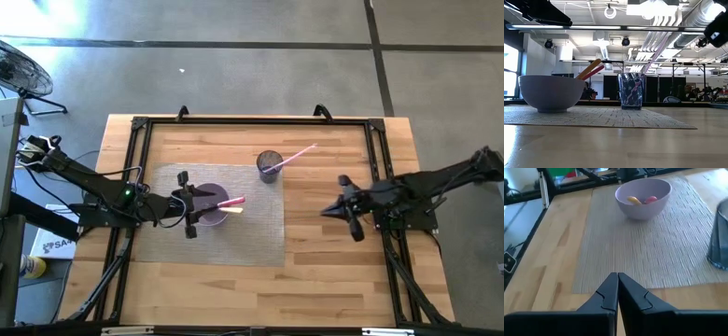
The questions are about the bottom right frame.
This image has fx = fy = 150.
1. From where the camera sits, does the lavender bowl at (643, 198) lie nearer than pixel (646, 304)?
No
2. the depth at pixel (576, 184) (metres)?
Approx. 0.674 m
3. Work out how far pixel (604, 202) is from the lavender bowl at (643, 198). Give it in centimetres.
Approx. 15.1 cm
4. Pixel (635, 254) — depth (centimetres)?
Approx. 36.4 cm
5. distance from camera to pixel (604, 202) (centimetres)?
Approx. 55.3 cm
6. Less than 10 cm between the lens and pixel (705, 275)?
No
